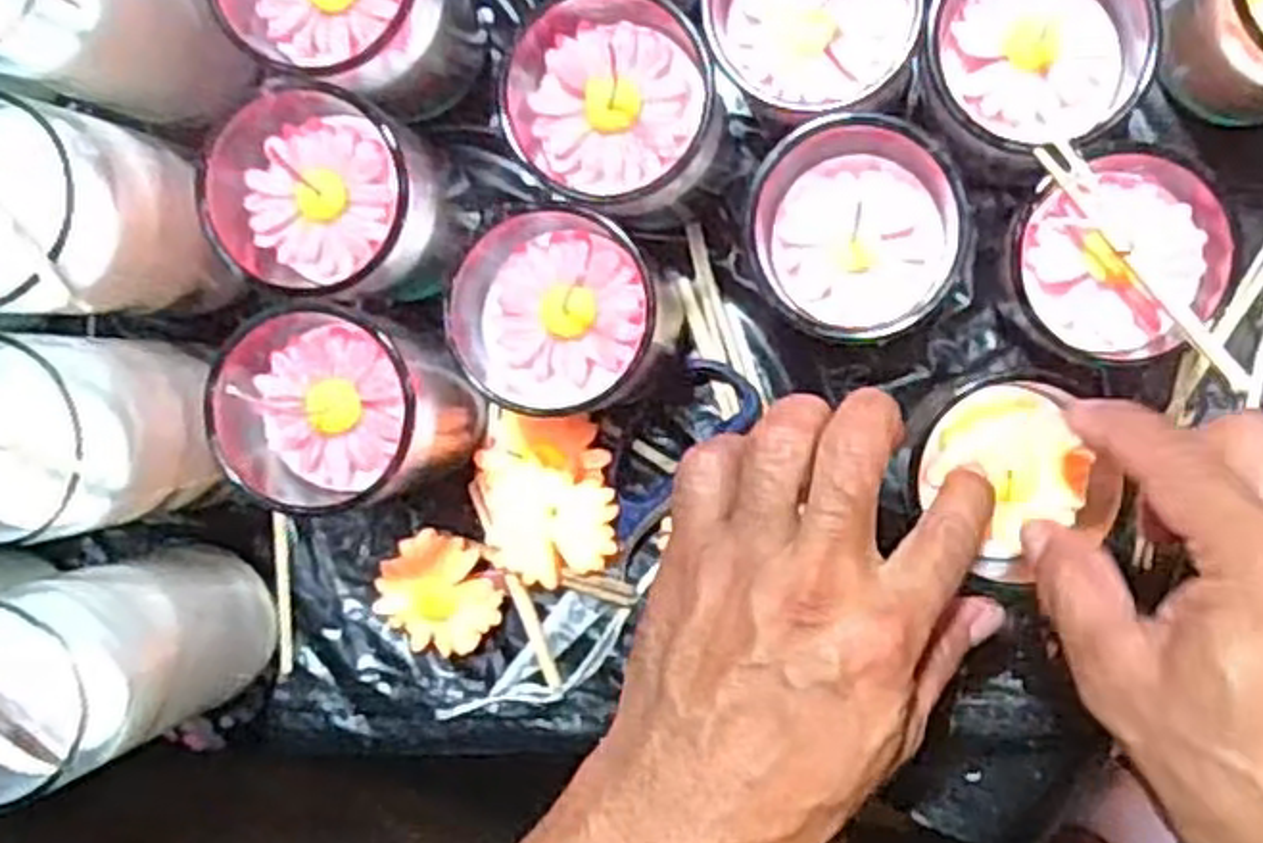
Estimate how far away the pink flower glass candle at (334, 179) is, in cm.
43.4
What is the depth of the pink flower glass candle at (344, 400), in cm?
43.2
